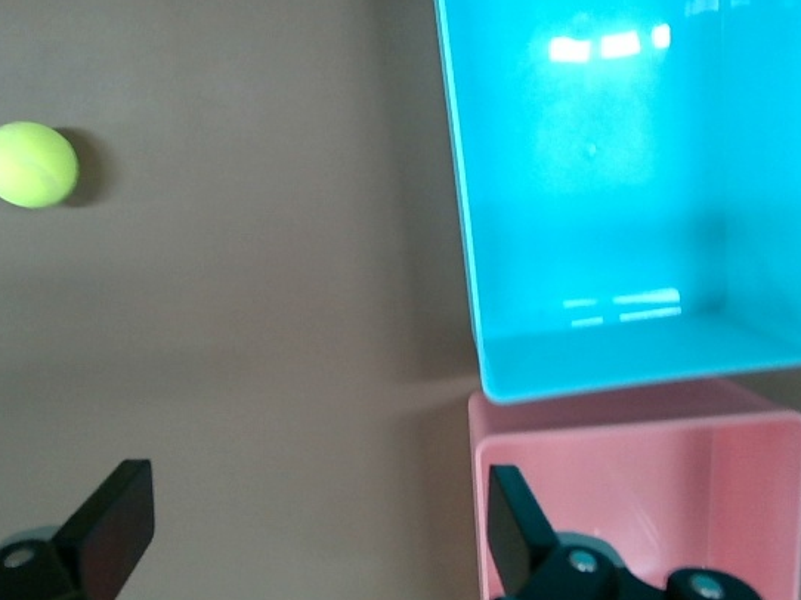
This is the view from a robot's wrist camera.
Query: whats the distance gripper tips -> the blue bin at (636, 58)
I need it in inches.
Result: Something like 17.1 inches.
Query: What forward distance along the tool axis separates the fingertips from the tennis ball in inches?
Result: 11.4 inches from the fingertips.
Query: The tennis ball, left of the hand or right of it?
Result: It's left for the tennis ball.
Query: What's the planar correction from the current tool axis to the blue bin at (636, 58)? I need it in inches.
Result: Shift 9.2 inches to the right and 7.6 inches up.
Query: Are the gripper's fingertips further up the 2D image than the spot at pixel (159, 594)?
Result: Yes.
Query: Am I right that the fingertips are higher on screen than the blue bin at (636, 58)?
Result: No.
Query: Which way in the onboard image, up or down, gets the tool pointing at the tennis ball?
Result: Move up in the image.
